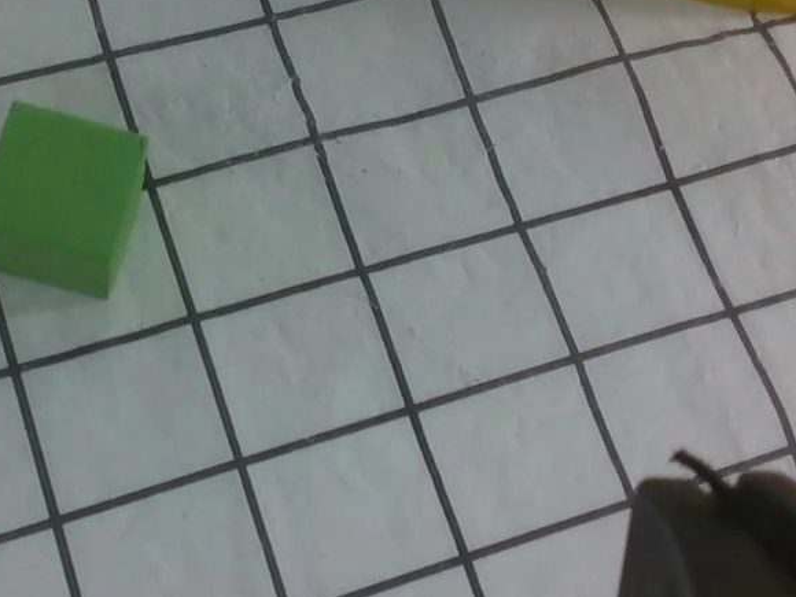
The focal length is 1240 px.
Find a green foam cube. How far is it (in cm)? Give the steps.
Position in the image: (61, 198)
Opposite edges: (36, 281), (82, 119)
Size in the image = √((82 - 36)² + (281 - 119)²) = 168 px
True size ≈ 4.4 cm
Depth = focal length × true size / size in the image = 1240 × 4.4 / 168 = 32.5 cm
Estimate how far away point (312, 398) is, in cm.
32.7
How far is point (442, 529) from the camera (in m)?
0.319
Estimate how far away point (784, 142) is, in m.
0.376
